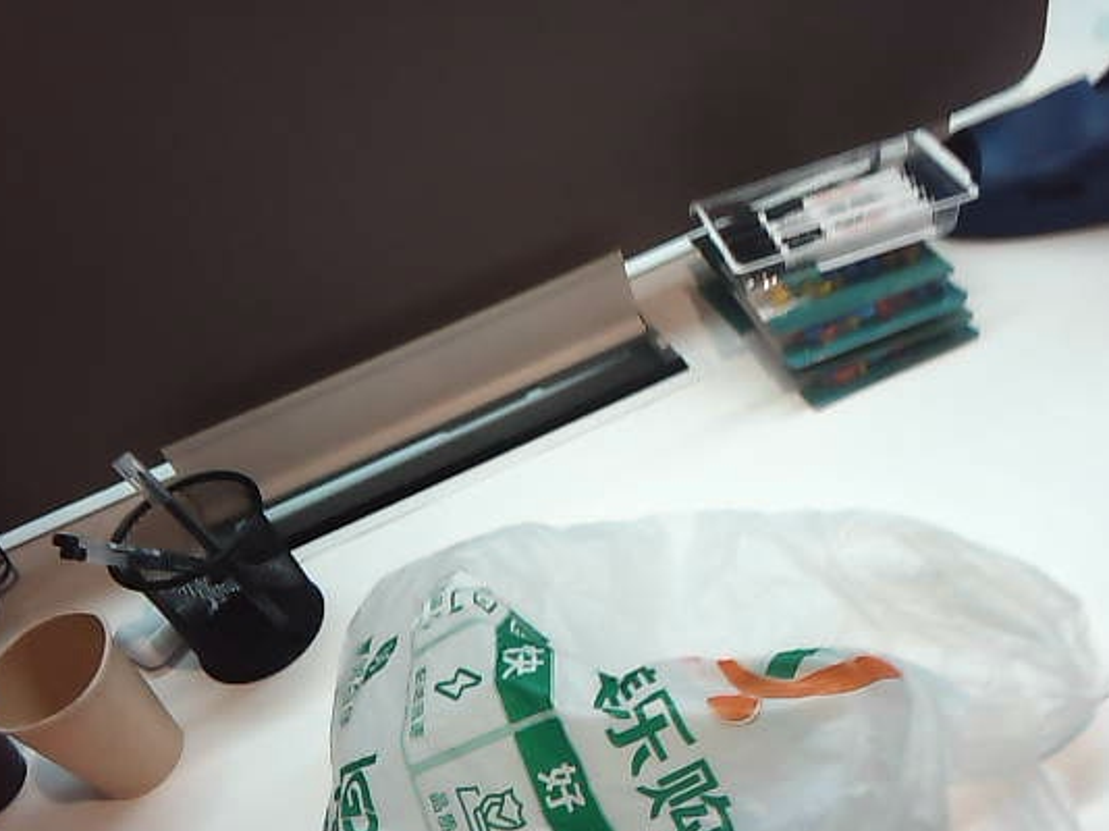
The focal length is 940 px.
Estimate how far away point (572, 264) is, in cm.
74.7
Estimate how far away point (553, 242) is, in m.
0.729
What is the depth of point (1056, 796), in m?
0.426
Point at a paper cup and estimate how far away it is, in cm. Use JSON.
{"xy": [86, 709], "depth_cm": 47.8}
